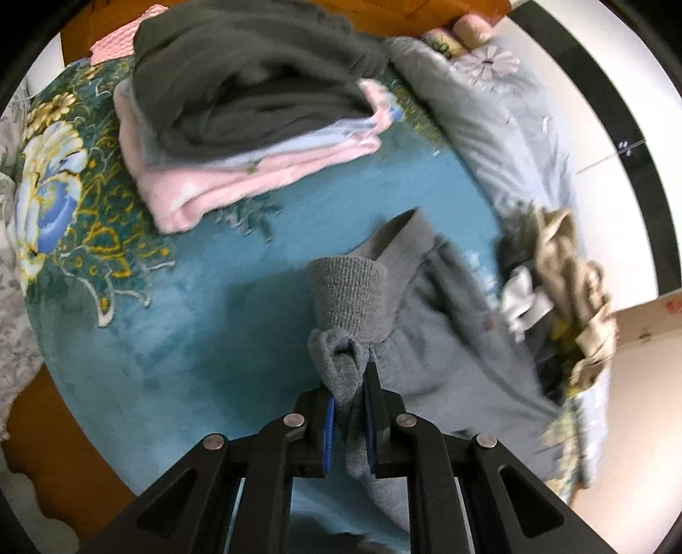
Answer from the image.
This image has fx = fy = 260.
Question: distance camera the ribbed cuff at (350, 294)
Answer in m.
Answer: 0.143 m.

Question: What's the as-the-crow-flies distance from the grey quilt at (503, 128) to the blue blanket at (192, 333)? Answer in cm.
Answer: 65.5 cm.

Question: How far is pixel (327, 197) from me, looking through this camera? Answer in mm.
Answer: 283 mm.

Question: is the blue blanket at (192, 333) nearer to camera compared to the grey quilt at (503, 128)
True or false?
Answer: True.

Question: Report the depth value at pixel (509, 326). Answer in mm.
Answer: 372 mm.

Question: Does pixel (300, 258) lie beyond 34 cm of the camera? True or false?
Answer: False.

